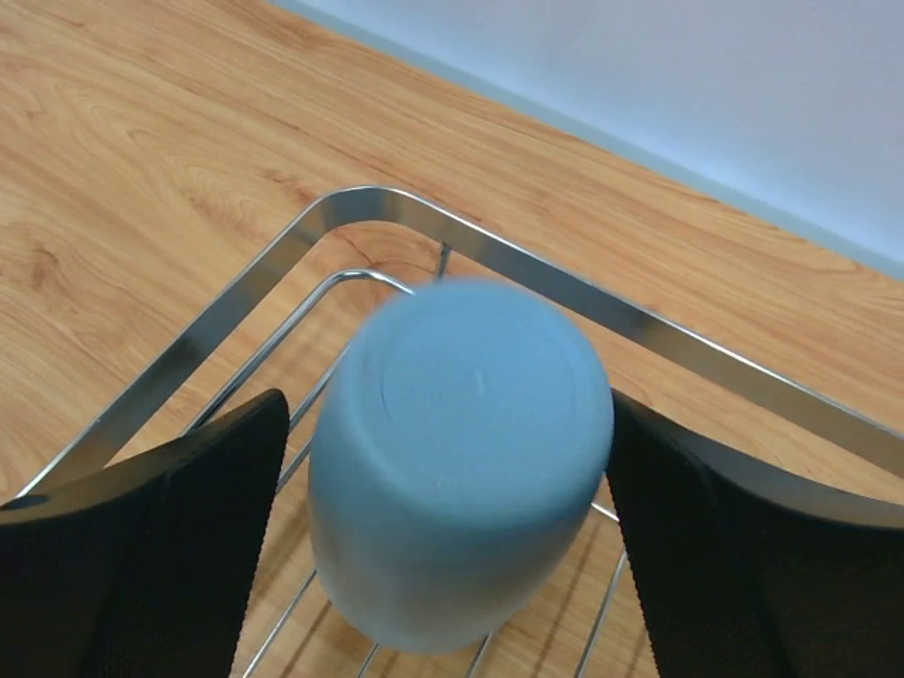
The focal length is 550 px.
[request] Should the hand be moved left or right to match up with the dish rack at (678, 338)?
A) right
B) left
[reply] A) right
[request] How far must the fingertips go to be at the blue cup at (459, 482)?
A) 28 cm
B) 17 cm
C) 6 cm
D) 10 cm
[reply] C) 6 cm
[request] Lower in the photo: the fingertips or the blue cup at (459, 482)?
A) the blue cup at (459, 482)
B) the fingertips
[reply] A) the blue cup at (459, 482)
